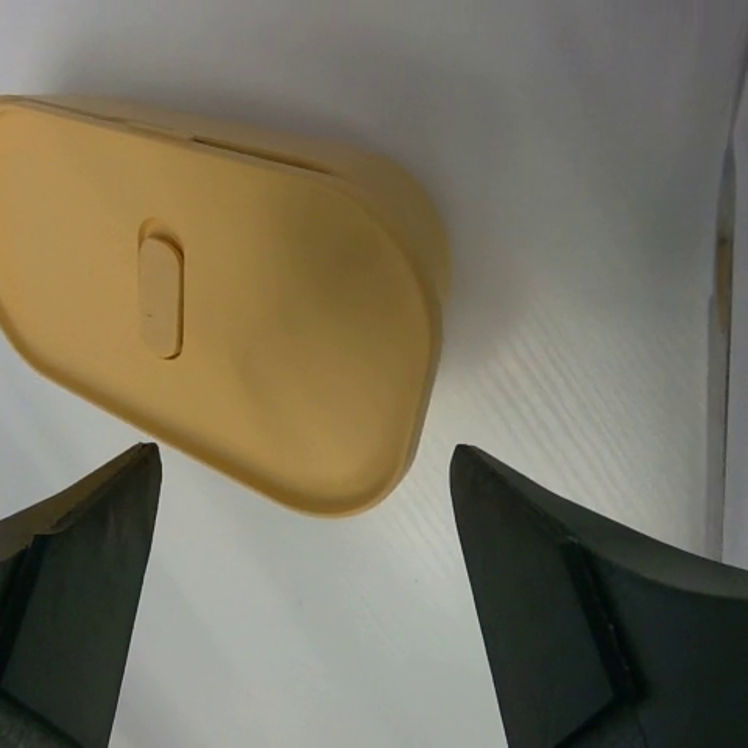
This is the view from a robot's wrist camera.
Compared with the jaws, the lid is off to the left.
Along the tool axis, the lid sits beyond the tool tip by 5.3 cm.
